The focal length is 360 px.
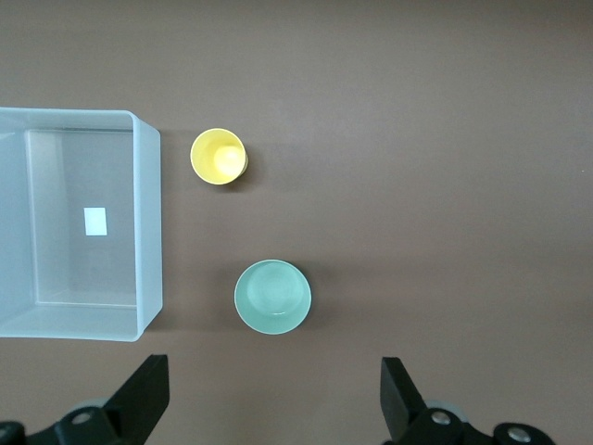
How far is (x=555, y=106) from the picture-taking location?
56.5 cm

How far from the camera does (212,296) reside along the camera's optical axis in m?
0.615

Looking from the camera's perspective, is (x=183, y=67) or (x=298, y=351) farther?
(x=298, y=351)

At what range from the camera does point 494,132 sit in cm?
57.2

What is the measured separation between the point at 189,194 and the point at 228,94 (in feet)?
0.570

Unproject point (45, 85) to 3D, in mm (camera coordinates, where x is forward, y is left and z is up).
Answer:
(576, 410, 228)

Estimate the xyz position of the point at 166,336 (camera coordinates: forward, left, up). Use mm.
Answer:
(626, 233, -193)

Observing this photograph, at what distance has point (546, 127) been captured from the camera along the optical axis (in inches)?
22.41

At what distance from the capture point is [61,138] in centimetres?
58.2

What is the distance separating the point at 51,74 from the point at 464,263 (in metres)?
0.744

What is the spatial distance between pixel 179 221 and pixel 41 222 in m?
0.235

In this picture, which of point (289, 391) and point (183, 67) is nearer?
point (183, 67)

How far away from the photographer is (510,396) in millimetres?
628

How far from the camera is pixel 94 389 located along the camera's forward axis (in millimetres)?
642

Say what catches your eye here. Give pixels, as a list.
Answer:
- clear plastic bin (148, 222)

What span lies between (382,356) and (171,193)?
1.490 feet

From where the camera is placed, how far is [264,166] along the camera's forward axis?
0.586 m
